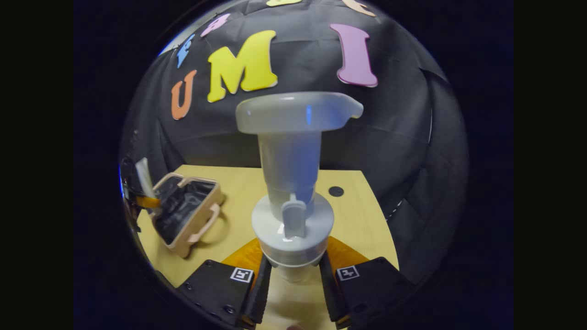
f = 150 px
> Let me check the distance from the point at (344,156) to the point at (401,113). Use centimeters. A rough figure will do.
36 centimeters
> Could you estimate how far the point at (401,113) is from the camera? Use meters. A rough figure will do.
0.46 meters
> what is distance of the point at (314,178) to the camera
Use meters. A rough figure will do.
0.07 meters
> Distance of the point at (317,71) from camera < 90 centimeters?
yes
